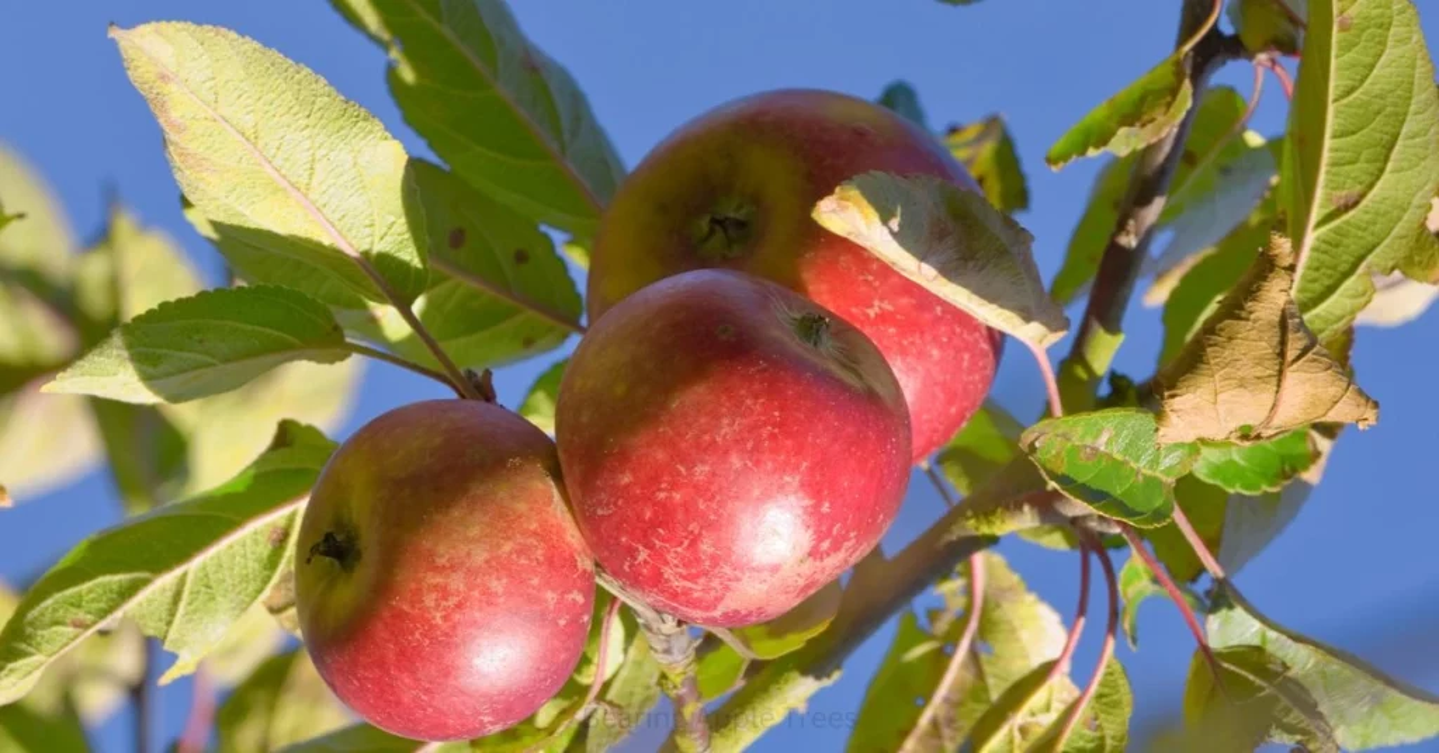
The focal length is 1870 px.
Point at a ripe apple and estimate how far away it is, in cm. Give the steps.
Pixel: (779, 240)
Edges: (655, 149), (998, 356)
Span in the image = √((998 - 655)² + (356 - 149)²) = 401 px
Physical span ≈ 7.5 cm
Depth = focal length · physical span / span in the image = 1870 · 7.5 / 401 = 35.0 cm
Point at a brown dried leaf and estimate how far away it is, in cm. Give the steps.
Pixel: (1257, 367)
Edges: (1158, 419), (1317, 339)
Span in the image = √((1317 - 1158)² + (419 - 339)²) = 178 px
Physical span ≈ 2.8 cm
Depth = focal length · physical span / span in the image = 1870 · 2.8 / 178 = 29.4 cm
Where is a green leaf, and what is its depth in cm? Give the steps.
Pixel: (278, 160)
Edges: (114, 27), (422, 290)
Span in the image = √((422 - 114)² + (290 - 27)²) = 405 px
Physical span ≈ 7.4 cm
Depth = focal length · physical span / span in the image = 1870 · 7.4 / 405 = 34.2 cm
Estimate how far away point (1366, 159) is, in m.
0.34
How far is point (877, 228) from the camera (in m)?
0.29
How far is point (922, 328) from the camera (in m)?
0.34
